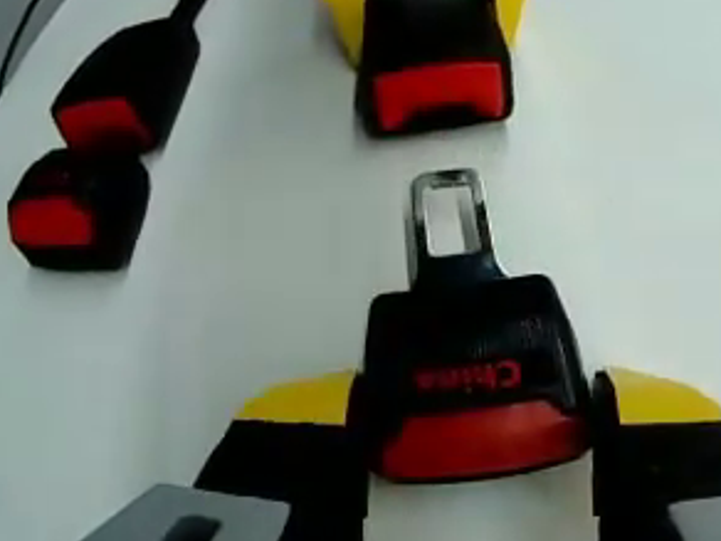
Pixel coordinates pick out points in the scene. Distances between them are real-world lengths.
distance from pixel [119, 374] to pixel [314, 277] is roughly 0.07m
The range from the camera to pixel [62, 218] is 0.17m.
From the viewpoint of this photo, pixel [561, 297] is 0.14m away.
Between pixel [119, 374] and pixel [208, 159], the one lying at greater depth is pixel [208, 159].
